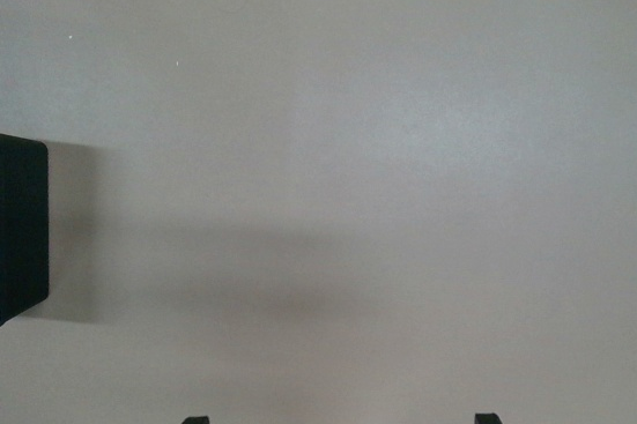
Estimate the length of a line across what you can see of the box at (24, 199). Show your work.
Physical size ≈ 22.3 cm
Edge pixels: (24, 139), (24, 310)
Apparent size = 310 − 139 = 171 px
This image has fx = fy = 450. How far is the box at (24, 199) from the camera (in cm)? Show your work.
Distance from the camera = focal length × physical size ÷ apparent size = 450 × 22.3 ÷ 171 = 58.7 cm
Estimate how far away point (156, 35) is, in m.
0.582
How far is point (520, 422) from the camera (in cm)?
69.3
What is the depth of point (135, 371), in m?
0.672
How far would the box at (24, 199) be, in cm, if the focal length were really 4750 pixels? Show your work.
Distance from the camera = focal length × physical size ÷ apparent size = 4750 × 22.3 ÷ 171 = 619.4 cm
